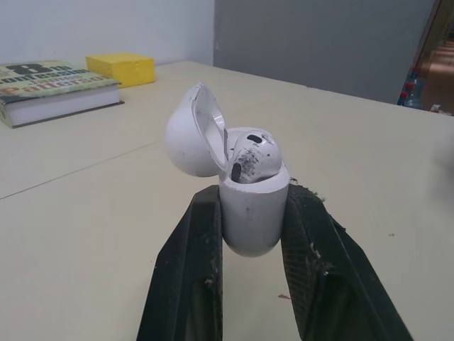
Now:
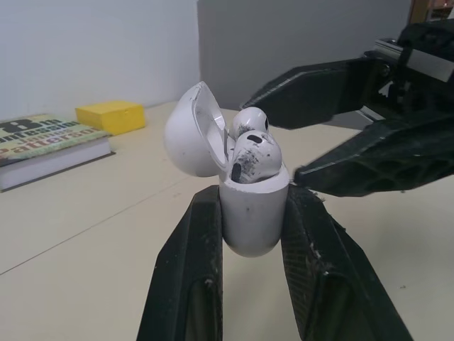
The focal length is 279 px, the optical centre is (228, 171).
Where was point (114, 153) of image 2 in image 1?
[123, 102]
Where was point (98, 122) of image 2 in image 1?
[108, 71]
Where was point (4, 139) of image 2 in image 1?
[15, 79]
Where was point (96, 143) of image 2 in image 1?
[106, 90]
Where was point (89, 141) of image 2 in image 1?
[98, 88]
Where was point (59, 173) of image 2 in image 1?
[68, 116]
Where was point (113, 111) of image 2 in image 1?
[123, 62]
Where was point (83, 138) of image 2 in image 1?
[93, 84]
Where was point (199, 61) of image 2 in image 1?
[214, 21]
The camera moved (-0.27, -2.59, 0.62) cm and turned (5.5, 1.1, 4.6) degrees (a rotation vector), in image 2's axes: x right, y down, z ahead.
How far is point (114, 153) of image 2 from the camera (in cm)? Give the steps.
In image 1: (123, 102)
Lens distortion: small
Corrected for the turn = (123, 102) rotated by (-5.5, -1.1, -4.6) degrees = (115, 138)
Parallax in y = 138 − 153 = -15 px
Pixels from centre = 138 − 171 = -33 px
Depth = (focal length × move down − pixels from centre × move ahead) ÷ parallax = (279 × (-2.59) − (-33) × 0.62) ÷ (-15) = (-722.61 − (-20.46)) ÷ (-15) = -702.15 ÷ (-15) = 46.8 cm
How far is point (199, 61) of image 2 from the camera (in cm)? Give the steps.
In image 1: (214, 21)
Lens distortion: small
Corrected for the turn = (214, 21) rotated by (-5.5, -1.1, -4.6) degrees = (199, 55)
Parallax in y = 55 − 61 = -6 px, too small to triangulate
Estimated depth ≈ 95.6 cm
